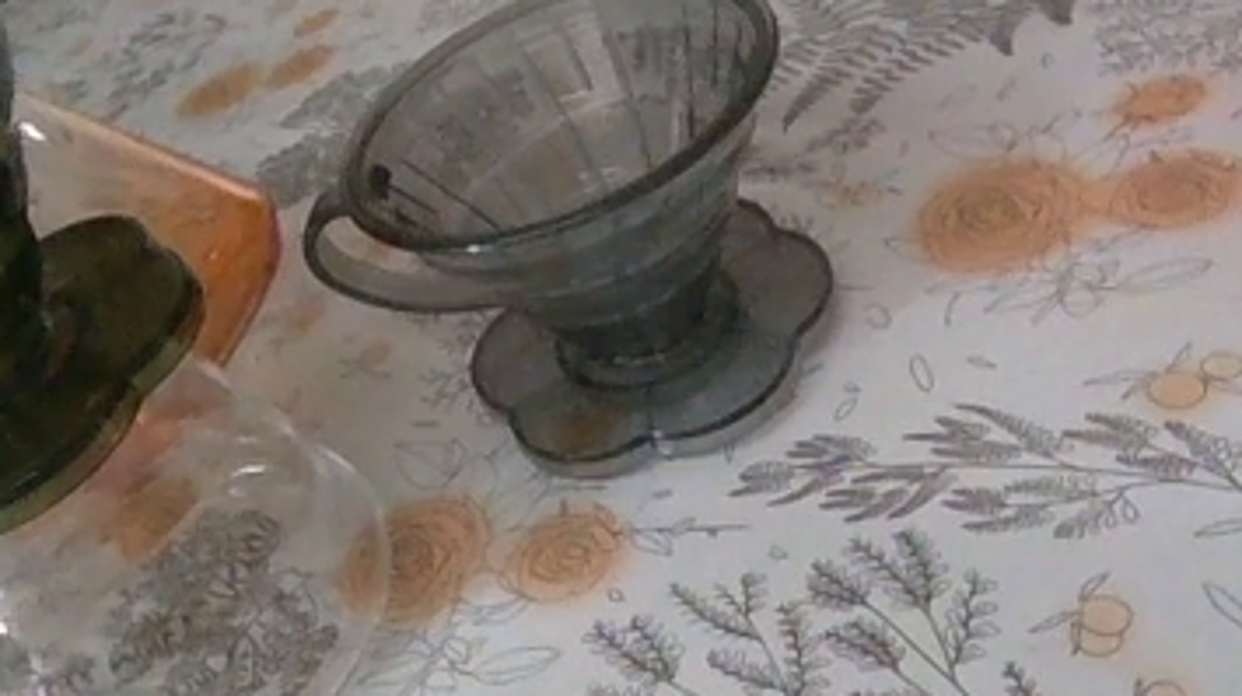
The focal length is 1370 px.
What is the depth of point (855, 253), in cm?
36.1
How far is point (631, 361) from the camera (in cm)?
34.4
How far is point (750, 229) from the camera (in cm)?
36.5
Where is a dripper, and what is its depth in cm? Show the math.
Position in the image: (540, 173)
Edge pixels: (512, 9), (614, 470)
Size in pixels = sqrt((614 - 512)^2 + (470 - 9)^2) = 472 px
Physical size: about 12.0 cm
Depth = focal length * physical size / size in pixels = 1370 * 12.0 / 472 = 34.8 cm
